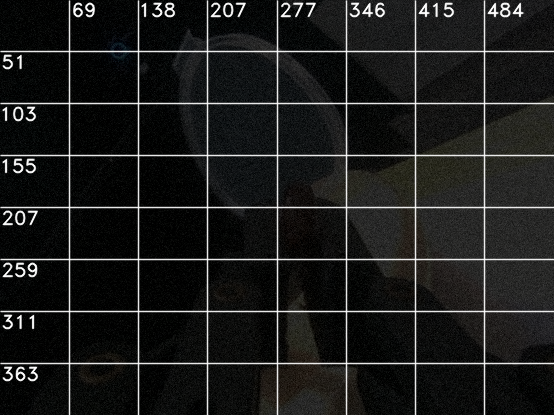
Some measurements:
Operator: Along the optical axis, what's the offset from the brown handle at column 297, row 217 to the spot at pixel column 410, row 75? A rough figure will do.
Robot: About 1.90 m further away.
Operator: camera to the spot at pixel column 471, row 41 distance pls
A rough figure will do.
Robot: I'd say 1.78 m.
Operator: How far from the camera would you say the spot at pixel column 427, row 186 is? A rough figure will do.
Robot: Around 0.47 m.
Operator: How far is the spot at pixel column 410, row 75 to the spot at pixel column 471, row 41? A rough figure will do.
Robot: Just about 0.30 m.
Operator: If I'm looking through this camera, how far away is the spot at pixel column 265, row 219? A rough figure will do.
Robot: I'd estimate 0.10 m.
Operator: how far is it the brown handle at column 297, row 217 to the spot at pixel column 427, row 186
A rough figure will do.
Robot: They're about 0.41 m apart.
